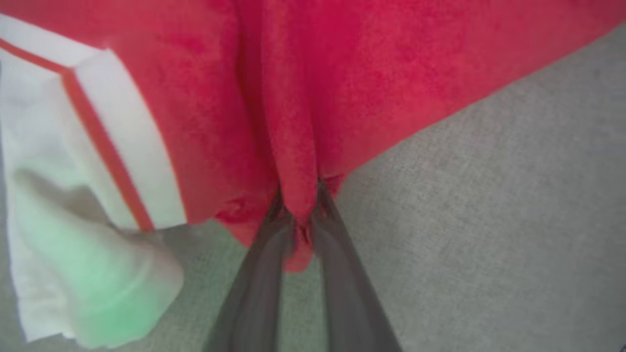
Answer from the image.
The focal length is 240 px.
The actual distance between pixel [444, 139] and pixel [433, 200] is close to 1 inch.
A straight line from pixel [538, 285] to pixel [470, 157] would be 3 inches long.
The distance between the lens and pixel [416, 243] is 3 inches.
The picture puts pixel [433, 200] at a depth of 3 inches.
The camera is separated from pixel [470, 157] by 3 inches.
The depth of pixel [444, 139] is 3 inches.
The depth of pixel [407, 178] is 3 inches.
